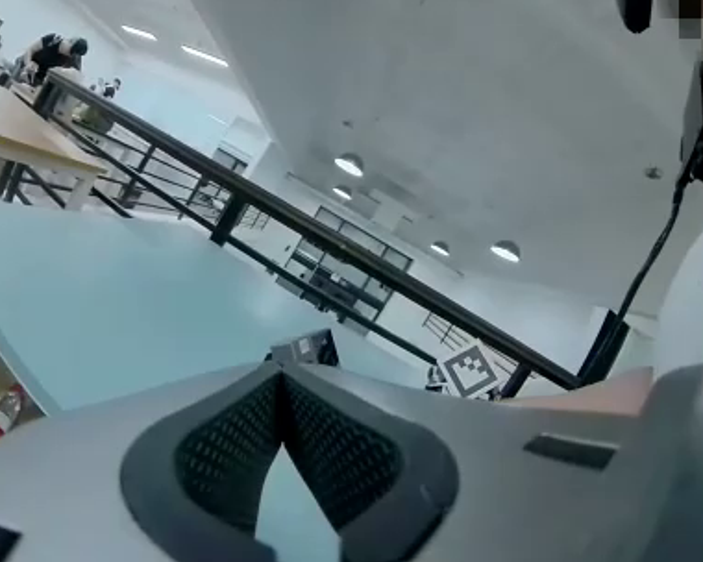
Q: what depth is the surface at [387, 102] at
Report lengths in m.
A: 3.55m
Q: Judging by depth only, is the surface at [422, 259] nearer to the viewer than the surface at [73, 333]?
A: No
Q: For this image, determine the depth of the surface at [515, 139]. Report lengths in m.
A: 3.20m
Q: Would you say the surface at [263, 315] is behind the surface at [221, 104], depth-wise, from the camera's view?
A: No
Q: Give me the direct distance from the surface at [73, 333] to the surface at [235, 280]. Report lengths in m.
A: 0.53m
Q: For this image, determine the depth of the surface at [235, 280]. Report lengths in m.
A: 0.74m
